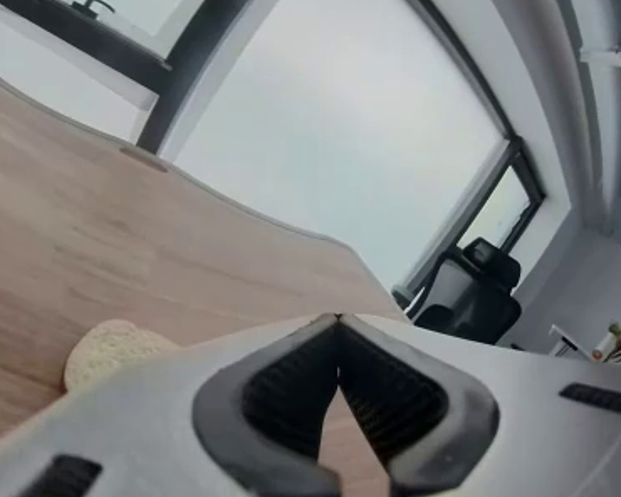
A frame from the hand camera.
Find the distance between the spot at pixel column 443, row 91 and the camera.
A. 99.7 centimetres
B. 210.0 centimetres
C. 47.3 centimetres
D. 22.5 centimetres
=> A
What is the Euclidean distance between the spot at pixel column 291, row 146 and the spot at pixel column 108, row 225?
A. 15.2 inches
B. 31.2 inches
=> B
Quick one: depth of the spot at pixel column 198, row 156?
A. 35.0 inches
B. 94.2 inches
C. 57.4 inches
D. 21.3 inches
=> A
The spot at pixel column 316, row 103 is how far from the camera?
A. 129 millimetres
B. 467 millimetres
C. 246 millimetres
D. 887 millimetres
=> D
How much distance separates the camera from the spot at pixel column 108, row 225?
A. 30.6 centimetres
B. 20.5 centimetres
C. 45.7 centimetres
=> A
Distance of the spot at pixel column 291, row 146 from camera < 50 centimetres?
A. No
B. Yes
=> A
